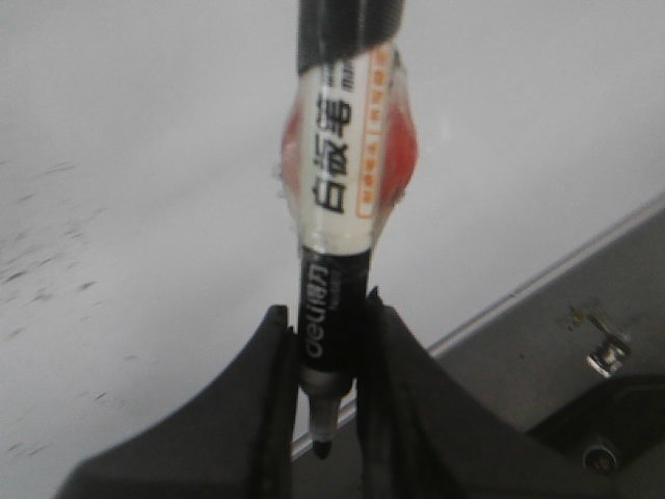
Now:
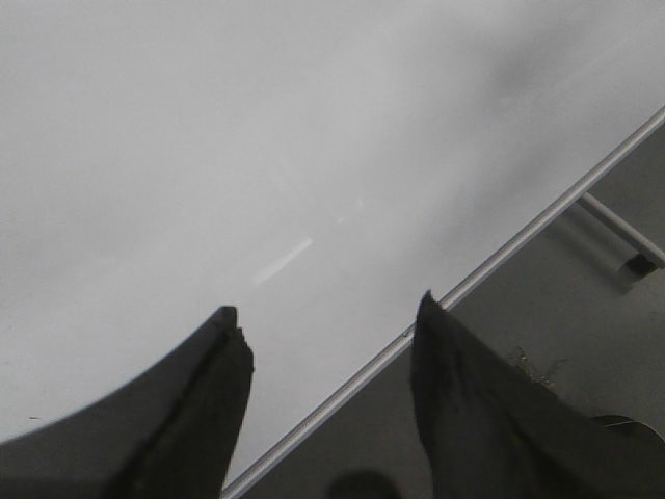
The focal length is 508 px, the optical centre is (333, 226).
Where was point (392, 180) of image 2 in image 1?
[540, 124]
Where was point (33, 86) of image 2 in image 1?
out of view
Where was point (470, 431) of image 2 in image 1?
on the gripper
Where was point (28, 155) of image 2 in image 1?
[145, 74]
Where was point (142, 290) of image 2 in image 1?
[254, 233]
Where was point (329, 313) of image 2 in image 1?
[442, 269]
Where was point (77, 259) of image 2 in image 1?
[190, 196]
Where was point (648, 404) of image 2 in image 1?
out of view
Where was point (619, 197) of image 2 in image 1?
out of view
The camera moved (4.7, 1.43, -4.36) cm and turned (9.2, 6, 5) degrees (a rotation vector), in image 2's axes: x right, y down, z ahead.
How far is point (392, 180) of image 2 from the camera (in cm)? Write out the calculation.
In image 1: (540, 124)
Lens distortion: small
Corrected for the turn = (540, 124) rotated by (-9.2, -6, -5) degrees = (471, 195)
Parallax in x = 471 - 392 = 79 px
Pixels from centre = 471 - 333 = 138 px
Depth = (focal length * move right - pixels from centre * move ahead) / parallax = (508 * 4.7 - 138 * (-4.36)) / 79 = (2387.6 - (-601.68)) / 79 = 2989.28 / 79 = 37.8 cm
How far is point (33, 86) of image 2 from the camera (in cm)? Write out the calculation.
In image 1: out of view, so can't triangulate
Estimated depth: about 25.0 cm
